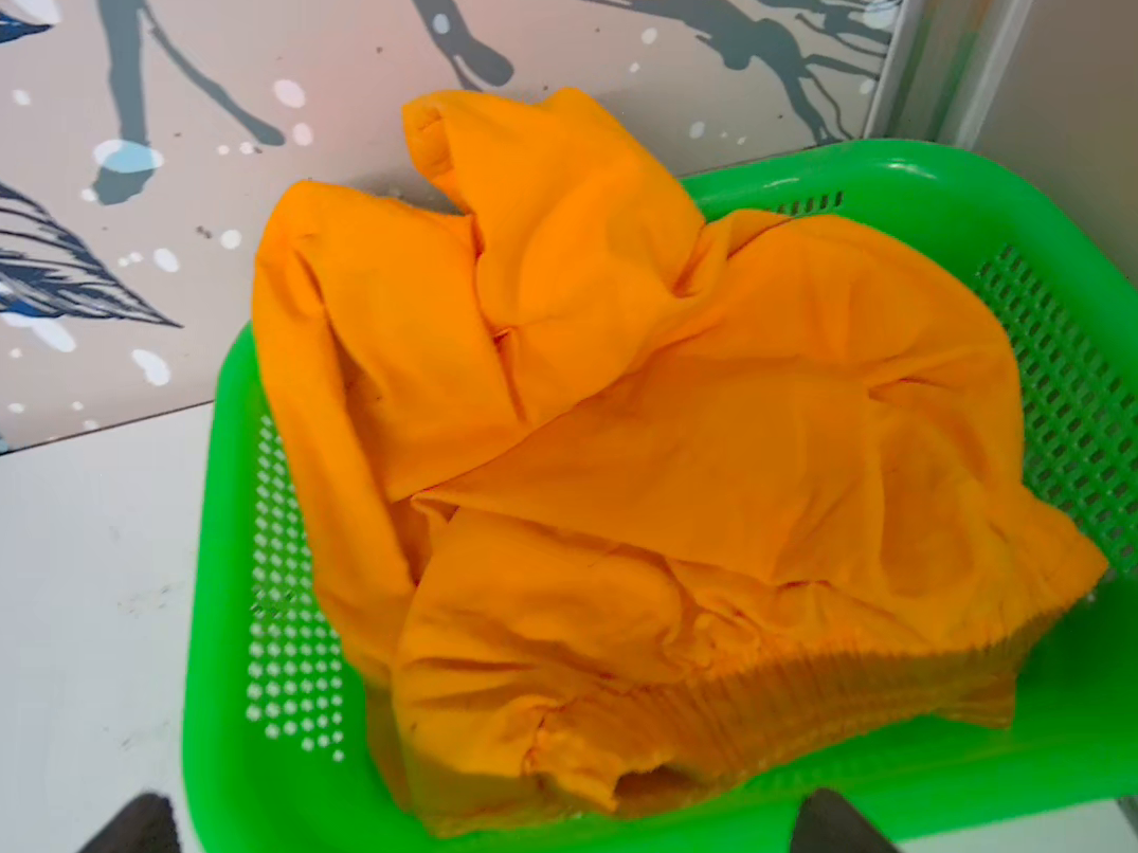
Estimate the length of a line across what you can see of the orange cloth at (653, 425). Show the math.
Physical size ≈ 31.0 cm
Edge pixels: (305, 514), (1004, 336)
Apparent size = sqrt((1004 - 305)^2 + (514 - 336)^2) = 721 px
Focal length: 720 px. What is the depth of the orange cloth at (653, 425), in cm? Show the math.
Distance from the camera = focal length * physical size / apparent size = 720 * 31.0 / 721 = 31.0 cm
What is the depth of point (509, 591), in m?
0.308
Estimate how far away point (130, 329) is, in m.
0.425
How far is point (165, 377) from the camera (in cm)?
45.1
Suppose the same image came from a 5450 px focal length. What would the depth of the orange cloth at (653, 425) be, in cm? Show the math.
Distance from the camera = focal length * physical size / apparent size = 5450 * 31.0 / 721 = 234.3 cm
